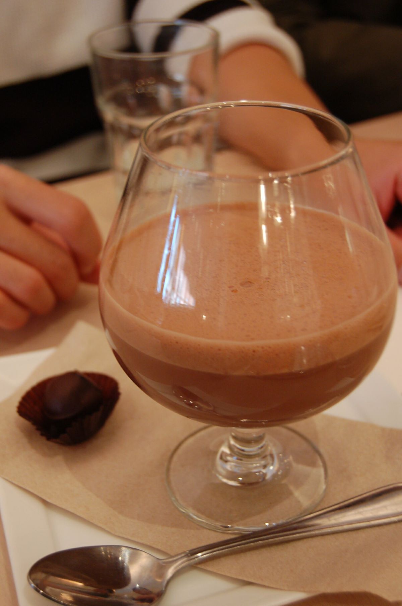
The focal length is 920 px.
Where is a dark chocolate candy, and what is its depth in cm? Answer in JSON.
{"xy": [71, 396], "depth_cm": 30.7}
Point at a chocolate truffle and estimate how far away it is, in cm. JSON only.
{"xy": [70, 406], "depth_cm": 30.6}
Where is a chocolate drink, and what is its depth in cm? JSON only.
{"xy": [248, 310], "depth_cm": 25.0}
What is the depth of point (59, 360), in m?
0.34
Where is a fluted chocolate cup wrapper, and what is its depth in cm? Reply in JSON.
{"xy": [74, 424], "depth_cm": 30.5}
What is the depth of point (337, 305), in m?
0.26
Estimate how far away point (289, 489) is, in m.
0.30
